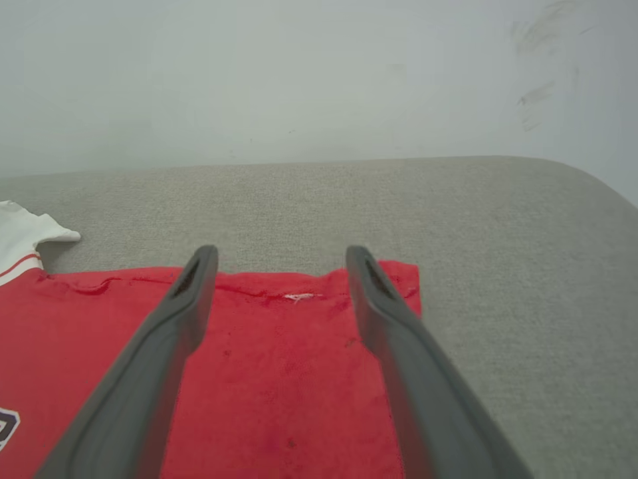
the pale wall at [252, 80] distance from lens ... 494 mm
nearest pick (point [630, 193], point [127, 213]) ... point [127, 213]
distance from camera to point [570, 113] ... 543 mm
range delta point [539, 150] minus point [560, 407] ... 402 mm
